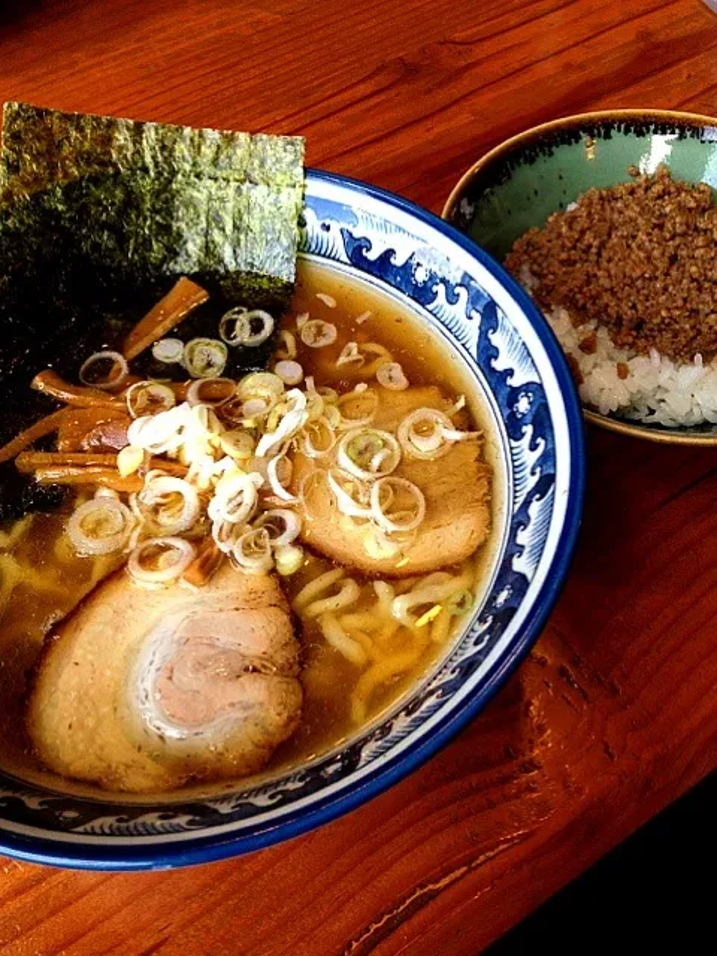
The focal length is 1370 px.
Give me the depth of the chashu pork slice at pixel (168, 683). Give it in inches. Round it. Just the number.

15

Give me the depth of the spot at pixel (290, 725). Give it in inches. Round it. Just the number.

15

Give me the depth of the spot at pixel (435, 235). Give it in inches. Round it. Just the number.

17

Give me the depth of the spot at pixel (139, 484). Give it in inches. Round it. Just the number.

17

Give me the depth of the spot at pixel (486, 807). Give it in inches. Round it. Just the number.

15

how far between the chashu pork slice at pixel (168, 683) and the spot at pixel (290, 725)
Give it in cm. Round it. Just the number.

4

